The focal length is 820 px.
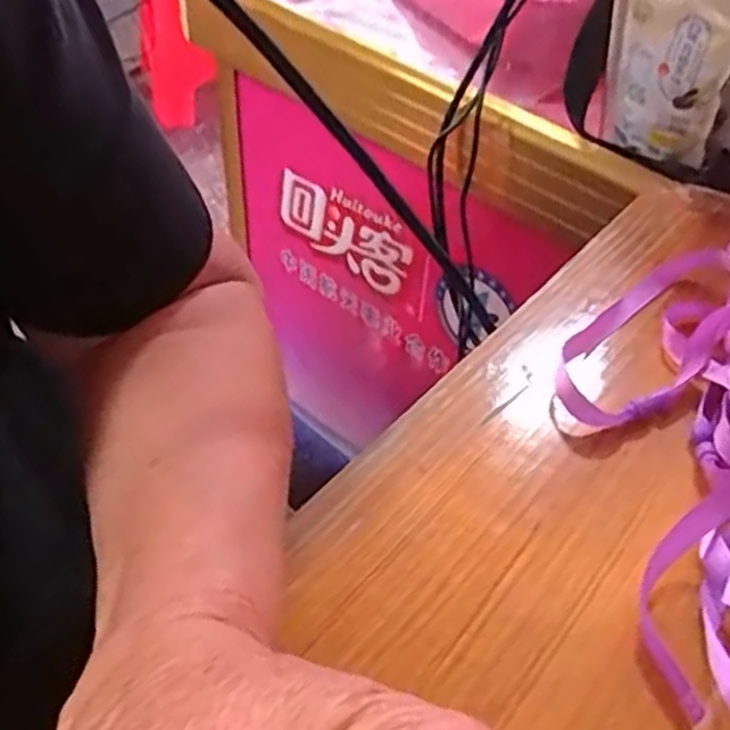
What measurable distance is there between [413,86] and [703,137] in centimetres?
20.5

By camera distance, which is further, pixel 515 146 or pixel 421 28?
pixel 421 28

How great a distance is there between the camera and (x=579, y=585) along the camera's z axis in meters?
0.252

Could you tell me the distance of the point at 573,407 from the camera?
0.997 feet

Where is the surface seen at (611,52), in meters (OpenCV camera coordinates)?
(0.157, -0.198, 0.511)

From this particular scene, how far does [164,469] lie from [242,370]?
6.4 centimetres

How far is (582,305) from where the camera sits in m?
0.364

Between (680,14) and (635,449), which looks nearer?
(635,449)

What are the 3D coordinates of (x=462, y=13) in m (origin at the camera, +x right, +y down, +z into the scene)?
(0.081, -0.291, 0.676)

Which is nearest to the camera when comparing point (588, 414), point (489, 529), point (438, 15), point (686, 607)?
point (686, 607)

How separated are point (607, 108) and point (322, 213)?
0.982 feet

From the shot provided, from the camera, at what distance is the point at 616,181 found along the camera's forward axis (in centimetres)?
50.1

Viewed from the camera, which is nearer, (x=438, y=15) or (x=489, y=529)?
(x=489, y=529)

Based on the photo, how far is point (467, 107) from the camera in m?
0.558

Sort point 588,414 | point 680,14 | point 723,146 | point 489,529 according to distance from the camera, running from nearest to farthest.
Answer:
point 489,529, point 588,414, point 680,14, point 723,146

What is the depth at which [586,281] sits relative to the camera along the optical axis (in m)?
0.380

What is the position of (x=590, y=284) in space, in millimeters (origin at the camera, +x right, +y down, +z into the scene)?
(106, -37, 375)

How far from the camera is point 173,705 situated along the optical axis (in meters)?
0.122

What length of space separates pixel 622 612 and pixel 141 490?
14.5cm

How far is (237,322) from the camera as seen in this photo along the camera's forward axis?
0.970 ft

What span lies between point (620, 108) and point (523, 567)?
0.369 m

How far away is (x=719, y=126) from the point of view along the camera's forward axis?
20.02 inches

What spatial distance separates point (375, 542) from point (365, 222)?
18.97 inches
